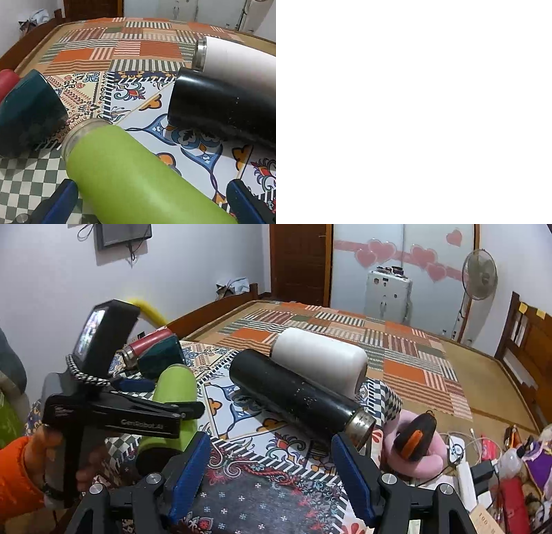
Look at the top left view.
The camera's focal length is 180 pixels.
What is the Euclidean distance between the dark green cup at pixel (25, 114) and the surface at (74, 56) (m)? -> 0.662 m
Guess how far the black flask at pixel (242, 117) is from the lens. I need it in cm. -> 15.1 cm
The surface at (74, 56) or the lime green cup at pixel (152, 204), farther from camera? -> the surface at (74, 56)
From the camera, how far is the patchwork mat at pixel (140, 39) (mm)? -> 844 mm
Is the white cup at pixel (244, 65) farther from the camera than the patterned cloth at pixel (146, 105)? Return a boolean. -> false
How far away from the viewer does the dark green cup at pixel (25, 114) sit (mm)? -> 146 mm
